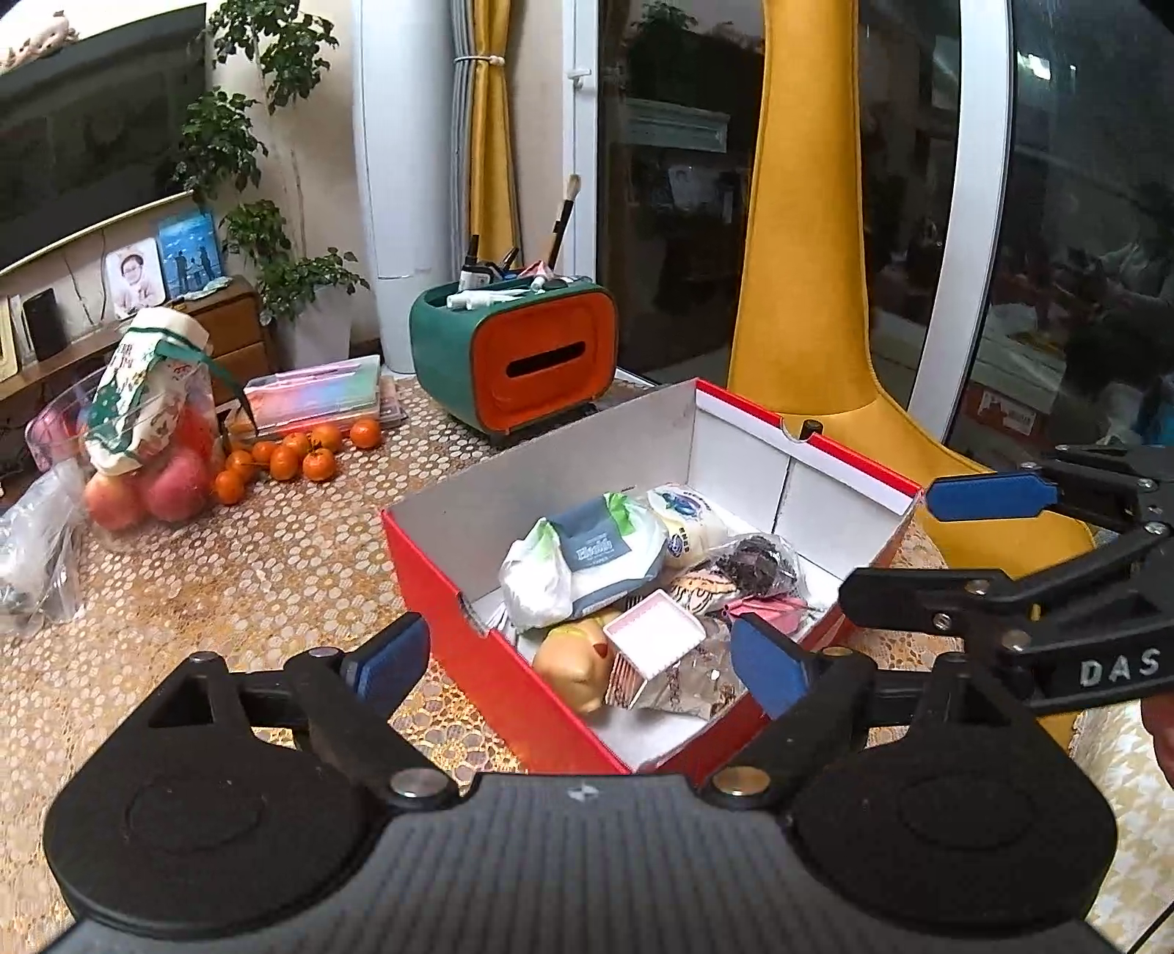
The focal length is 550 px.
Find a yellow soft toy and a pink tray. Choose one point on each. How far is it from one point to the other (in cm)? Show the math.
Yellow soft toy: pixel (573, 661), depth ≈ 28.9 cm
Pink tray: pixel (654, 635), depth ≈ 29.8 cm
Difference in the image plane ≈ 4.6 cm
Depth difference = 29.8 - 28.9 = 0.9 cm
Total distance = sqrt(difference in the image plane^2 + depth difference^2) = sqrt(4.6^2 + 0.9^2) = 4.7 cm
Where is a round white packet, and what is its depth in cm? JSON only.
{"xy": [687, 525], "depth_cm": 38.7}
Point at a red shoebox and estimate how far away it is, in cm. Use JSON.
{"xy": [514, 705], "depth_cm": 24.6}
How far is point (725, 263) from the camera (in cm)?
220.5
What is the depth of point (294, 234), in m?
1.462
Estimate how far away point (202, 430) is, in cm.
47.8
